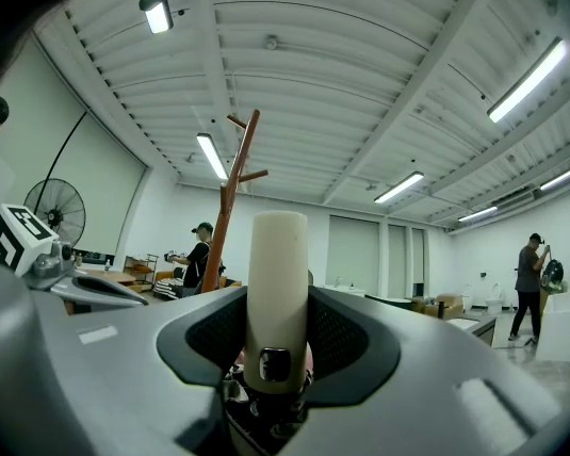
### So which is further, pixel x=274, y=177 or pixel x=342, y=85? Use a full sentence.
Given pixel x=274, y=177 and pixel x=342, y=85, the farther one from the lens is pixel x=274, y=177.

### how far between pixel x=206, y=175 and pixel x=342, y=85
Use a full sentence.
Measured point to point, pixel x=206, y=175 and pixel x=342, y=85 are 344 cm apart.

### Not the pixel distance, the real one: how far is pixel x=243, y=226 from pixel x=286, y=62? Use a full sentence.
The real-world distance between pixel x=243, y=226 and pixel x=286, y=62 is approximately 318 cm.

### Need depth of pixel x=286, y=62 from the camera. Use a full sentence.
Pixel x=286, y=62 sits 102 cm from the camera.

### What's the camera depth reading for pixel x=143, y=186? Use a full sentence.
In this image, the depth of pixel x=143, y=186 is roughly 268 cm.

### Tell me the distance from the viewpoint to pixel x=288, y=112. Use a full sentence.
Pixel x=288, y=112 sits 162 cm from the camera.

